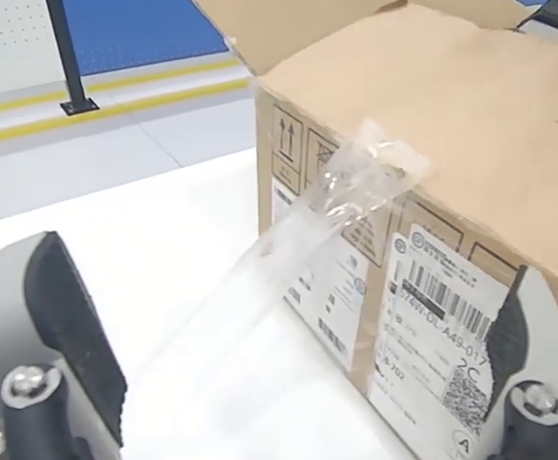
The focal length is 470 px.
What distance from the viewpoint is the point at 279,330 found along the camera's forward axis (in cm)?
33.9

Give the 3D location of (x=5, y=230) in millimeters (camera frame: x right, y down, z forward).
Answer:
(-251, 0, 427)

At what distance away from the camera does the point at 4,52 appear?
1.84 m

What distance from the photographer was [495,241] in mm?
171

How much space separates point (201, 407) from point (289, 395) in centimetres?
5.7

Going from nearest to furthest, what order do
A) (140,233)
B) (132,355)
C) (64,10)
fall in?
1. (132,355)
2. (140,233)
3. (64,10)

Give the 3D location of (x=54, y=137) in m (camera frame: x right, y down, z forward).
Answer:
(-0.904, -0.375, 1.887)

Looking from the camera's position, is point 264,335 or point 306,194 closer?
point 306,194

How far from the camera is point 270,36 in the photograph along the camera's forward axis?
326mm

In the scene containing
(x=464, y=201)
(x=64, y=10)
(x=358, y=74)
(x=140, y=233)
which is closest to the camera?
(x=464, y=201)

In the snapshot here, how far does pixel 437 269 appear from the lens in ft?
0.66

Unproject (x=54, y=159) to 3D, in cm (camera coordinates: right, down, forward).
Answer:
(-84.6, -26.6, 176.6)

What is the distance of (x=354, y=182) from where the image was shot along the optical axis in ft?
0.70

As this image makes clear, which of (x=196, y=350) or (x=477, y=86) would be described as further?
(x=196, y=350)

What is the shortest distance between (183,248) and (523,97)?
287 millimetres

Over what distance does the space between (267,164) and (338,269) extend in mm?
88

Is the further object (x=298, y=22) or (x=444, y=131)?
(x=298, y=22)

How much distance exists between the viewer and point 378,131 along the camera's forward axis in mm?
224

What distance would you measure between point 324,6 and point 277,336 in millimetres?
258

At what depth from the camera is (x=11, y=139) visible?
1854mm

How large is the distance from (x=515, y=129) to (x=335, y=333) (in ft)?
0.52

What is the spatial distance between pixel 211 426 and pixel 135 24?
2.11 meters

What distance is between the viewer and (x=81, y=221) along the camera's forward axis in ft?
1.45
